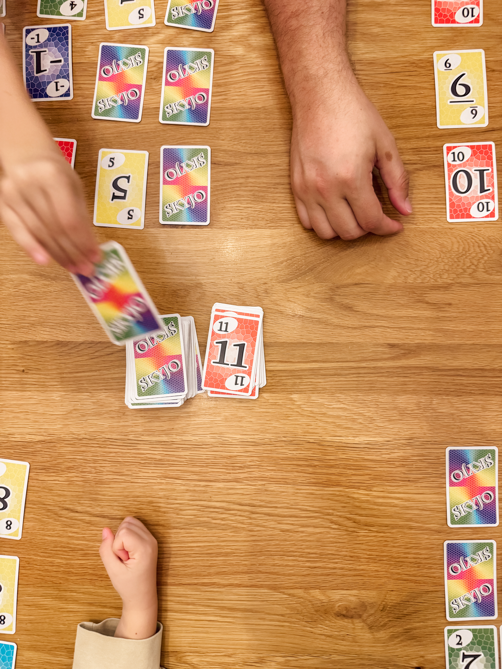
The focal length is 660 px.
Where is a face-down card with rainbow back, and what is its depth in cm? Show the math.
Position in the image: (118, 296)
Edges: (99, 247), (137, 336)
Span in pixels = √((137 - 99)² + (336 - 247)²) = 97 px
Physical span ≈ 9.2 cm
Distance = focal length · physical span / span in pixels = 660 · 9.2 / 97 = 62.6 cm
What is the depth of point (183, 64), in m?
0.703
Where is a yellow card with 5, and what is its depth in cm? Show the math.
Position in the image: (120, 189)
Edges: (118, 227), (123, 150)
Span in pixels = √((123 - 118)² + (227 - 150)²) = 77 px
Physical span ≈ 8.2 cm
Distance = focal length · physical span / span in pixels = 660 · 8.2 / 77 = 70.3 cm
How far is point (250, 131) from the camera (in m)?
0.704
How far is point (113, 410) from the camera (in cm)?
69.7
